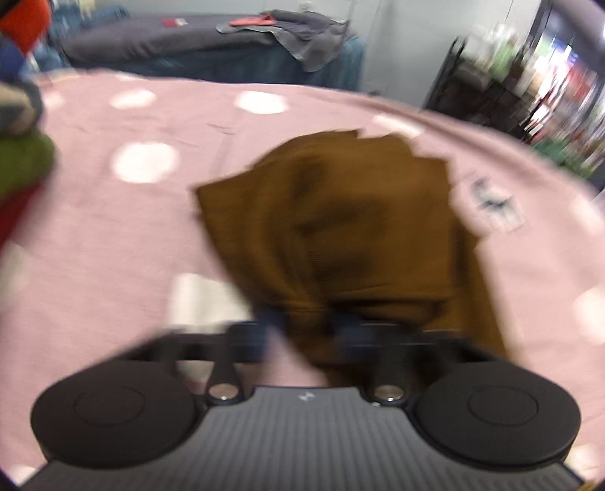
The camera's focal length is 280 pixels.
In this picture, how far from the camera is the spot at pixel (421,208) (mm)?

147 mm.

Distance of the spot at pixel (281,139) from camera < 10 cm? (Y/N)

N.

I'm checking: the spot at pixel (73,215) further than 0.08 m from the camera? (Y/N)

Y.

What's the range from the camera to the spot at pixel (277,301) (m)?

0.145 m.

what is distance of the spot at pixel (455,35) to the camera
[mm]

883 mm.

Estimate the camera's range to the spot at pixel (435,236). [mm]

145 mm.

